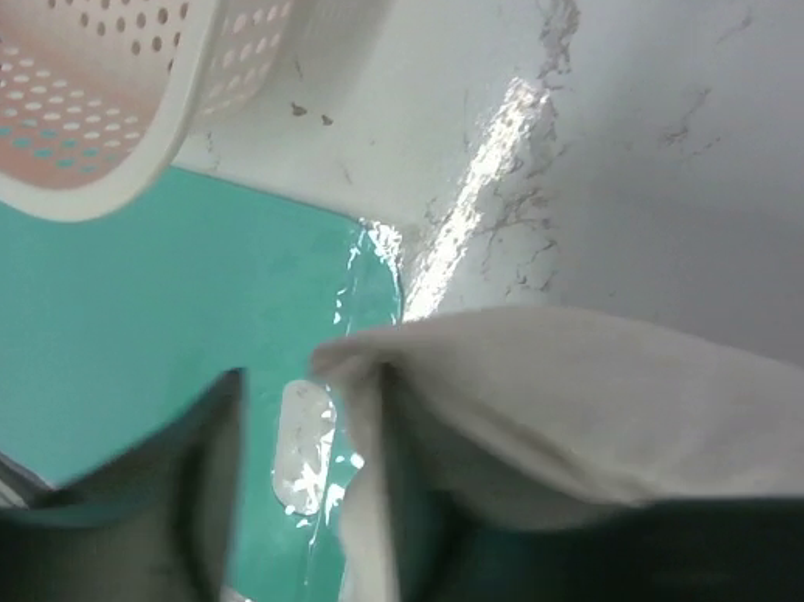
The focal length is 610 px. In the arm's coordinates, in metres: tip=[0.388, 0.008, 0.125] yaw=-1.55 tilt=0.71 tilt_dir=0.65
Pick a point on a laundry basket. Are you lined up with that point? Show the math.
Laundry basket: at (50, 79)
Where the gripper would land, going straight down: (438, 275)
Error right in the image ≈ -0.178 m
Error up in the image ≈ 0.078 m
Image right, in the arm's axes = (cos(yaw), sin(yaw)) = (cos(-1.55), sin(-1.55)) = (0.021, -1.000)
Image up, in the arm's axes = (-sin(yaw), cos(yaw)) = (1.000, 0.021)
Move = error right × image right + error up × image up = -0.178 × (0.021, -1.000) + 0.078 × (1.000, 0.021) = (0.074, 0.180) m
New position = tip + move = (0.388, 0.008) + (0.074, 0.180) = (0.462, 0.188) m
Distance to move = √(0.074² + 0.180²) = 0.195 m
Lined up (within 0.02 m)? 0.195 ≥ 0.02, so no
